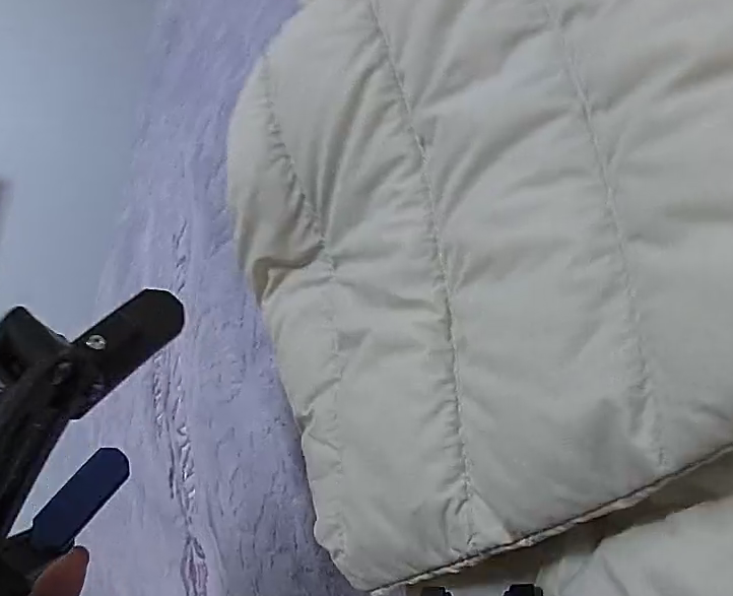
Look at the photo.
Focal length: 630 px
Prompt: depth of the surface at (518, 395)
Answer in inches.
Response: 4.1 in

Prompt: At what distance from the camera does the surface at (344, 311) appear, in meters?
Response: 0.155 m

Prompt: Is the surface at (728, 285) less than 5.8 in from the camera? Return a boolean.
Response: True

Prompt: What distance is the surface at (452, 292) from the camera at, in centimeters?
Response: 12.6 cm

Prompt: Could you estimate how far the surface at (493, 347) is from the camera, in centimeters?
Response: 11.2 cm

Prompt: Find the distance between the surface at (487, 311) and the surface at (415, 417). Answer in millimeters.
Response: 29 mm

